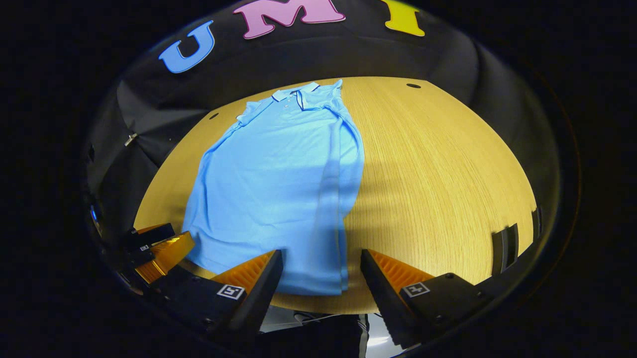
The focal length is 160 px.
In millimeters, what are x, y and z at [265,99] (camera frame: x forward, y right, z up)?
(478, -196, 341)

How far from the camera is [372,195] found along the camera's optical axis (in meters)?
0.176

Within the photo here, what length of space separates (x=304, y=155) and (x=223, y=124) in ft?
1.353

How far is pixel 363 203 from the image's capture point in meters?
0.172

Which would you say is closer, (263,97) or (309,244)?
(309,244)

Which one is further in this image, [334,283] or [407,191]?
[407,191]

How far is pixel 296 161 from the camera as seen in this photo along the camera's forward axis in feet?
0.757

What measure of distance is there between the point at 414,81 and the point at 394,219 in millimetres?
658

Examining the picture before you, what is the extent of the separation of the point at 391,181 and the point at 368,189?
0.105 ft

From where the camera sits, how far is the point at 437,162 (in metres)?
0.184

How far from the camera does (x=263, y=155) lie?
25.6cm

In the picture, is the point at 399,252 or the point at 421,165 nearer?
the point at 399,252

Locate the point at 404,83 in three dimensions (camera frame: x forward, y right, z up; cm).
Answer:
(41.0, 31.0, 41.0)

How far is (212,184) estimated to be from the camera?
0.239m

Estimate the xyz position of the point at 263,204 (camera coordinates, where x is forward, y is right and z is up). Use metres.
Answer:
(0.195, -0.073, -0.031)

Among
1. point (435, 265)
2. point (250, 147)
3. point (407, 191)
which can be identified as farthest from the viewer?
point (250, 147)

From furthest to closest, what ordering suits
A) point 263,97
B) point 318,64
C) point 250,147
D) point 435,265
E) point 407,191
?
point 263,97 > point 318,64 > point 250,147 > point 407,191 > point 435,265

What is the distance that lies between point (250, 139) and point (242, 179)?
0.120m

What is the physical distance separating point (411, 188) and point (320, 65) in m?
0.617

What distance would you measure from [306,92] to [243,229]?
1.503 ft

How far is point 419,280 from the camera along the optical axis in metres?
0.071

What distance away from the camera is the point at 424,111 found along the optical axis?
0.272 m

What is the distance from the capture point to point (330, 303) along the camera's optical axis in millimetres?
111
